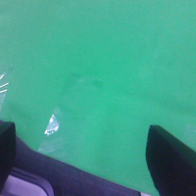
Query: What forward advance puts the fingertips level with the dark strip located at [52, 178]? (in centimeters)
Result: Around 15.4 centimeters forward.
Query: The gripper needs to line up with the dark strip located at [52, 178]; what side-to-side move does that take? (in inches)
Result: About 1.6 inches to the left, I think.
